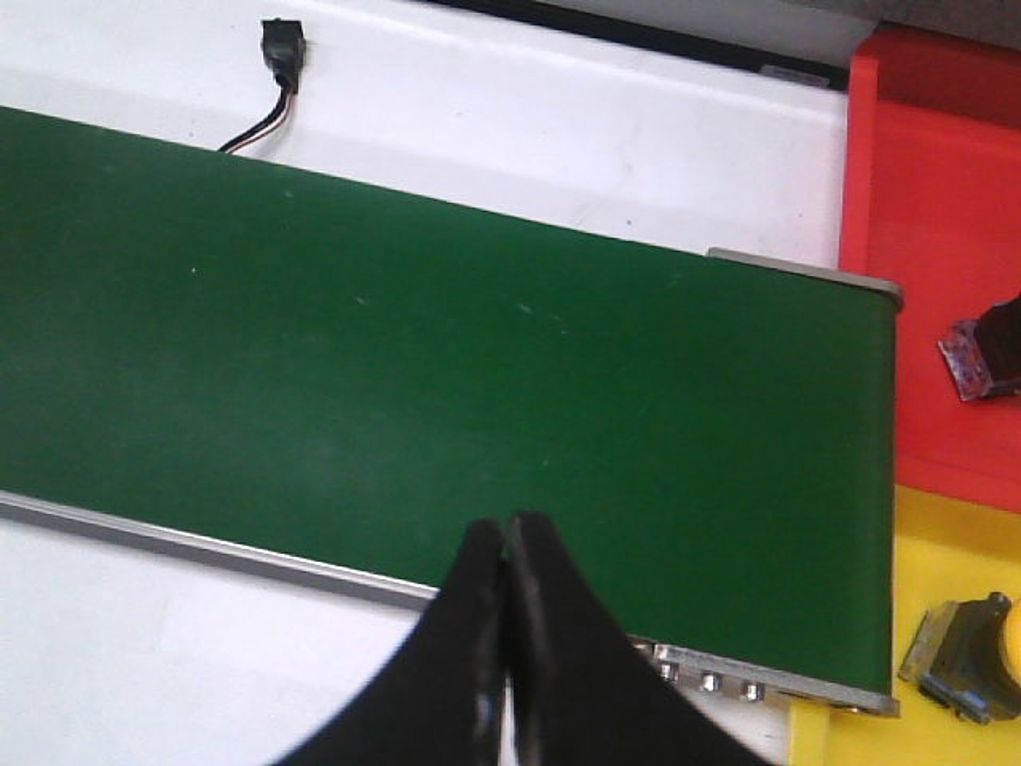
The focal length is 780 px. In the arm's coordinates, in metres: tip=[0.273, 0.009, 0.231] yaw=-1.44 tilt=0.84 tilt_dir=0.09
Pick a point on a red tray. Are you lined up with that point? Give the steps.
Red tray: pixel (934, 120)
Spot straight below the gripper: (505, 686)
Gap right in the picture ≈ 0.239 m
Gap up in the picture ≈ 0.291 m
Picture right, in the arm's axes = (cos(yaw), sin(yaw)) = (cos(-1.44), sin(-1.44)) = (0.130, -0.991)
Picture up, in the arm's axes = (-sin(yaw), cos(yaw)) = (0.991, 0.130)
Move = gap right × picture right + gap up × picture up = 0.239 × (0.130, -0.991) + 0.291 × (0.991, 0.130) = (0.319, -0.199) m
Goal = tip + move = (0.273, 0.009) + (0.319, -0.199) = (0.592, -0.190) m
Distance to move = √(0.319² + (-0.199)²) = 0.376 m
Lined up (within 0.02 m)? 0.376 ≥ 0.02, so no
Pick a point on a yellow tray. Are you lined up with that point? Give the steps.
Yellow tray: pixel (959, 549)
Spot straight below the gripper: (505, 686)
Gap right in the picture ≈ 0.194 m
Gap up in the picture ≈ 0.059 m
Picture right, in the arm's axes = (cos(yaw), sin(yaw)) = (cos(-1.44), sin(-1.44)) = (0.130, -0.991)
Picture up, in the arm's axes = (-sin(yaw), cos(yaw)) = (0.991, 0.130)
Move = gap right × picture right + gap up × picture up = 0.194 × (0.130, -0.991) + 0.059 × (0.991, 0.130) = (0.084, -0.185) m
Goal = tip + move = (0.273, 0.009) + (0.084, -0.185) = (0.357, -0.176) m
Distance to move = √(0.084² + (-0.185)²) = 0.203 m
Lined up (within 0.02 m)? 0.203 ≥ 0.02, so no
